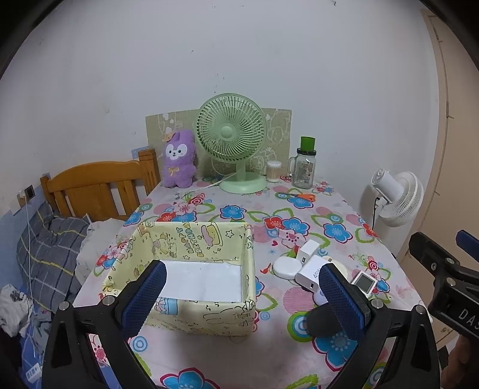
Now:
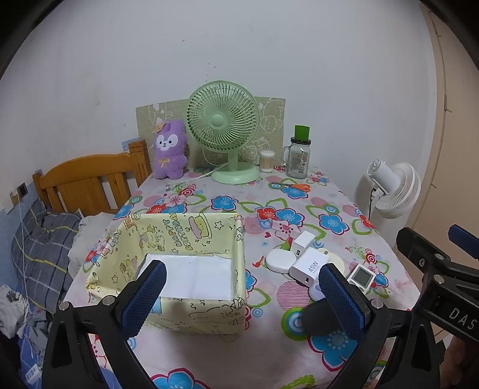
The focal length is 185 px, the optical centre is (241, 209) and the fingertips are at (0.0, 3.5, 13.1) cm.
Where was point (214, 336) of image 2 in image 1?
[224, 337]
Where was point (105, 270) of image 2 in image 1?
[120, 274]
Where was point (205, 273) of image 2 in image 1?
[215, 278]
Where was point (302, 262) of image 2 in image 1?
[307, 269]
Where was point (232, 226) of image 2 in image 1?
[242, 234]
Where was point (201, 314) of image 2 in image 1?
[215, 315]
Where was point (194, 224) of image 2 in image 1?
[206, 232]
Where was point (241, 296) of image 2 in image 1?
[252, 299]
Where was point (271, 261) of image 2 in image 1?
[278, 268]
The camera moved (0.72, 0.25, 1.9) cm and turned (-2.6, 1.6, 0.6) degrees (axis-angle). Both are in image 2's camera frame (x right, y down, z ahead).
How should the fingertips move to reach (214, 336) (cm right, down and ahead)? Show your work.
In image 1: (224, 337)
Lens distortion: too large to triangulate
Depth by eye ≈ 20.4 cm
Right of the camera ≈ -3.6 cm
Down from the camera ≈ 17.1 cm
Offset = (right, down, depth) - fingertips = (-3.6, 17.1, 20.4) - (0.0, 3.5, 13.1) = (-3.6, 13.6, 7.3) cm
Between the fingers? no
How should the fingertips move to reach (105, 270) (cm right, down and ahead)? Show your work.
In image 1: (120, 274)
Lens distortion: too large to triangulate
Depth by eye ≈ 19.0 cm
Right of the camera ≈ -18.4 cm
Down from the camera ≈ 8.3 cm
Offset = (right, down, depth) - fingertips = (-18.4, 8.3, 19.0) - (0.0, 3.5, 13.1) = (-18.4, 4.8, 5.9) cm
Between the fingers? no
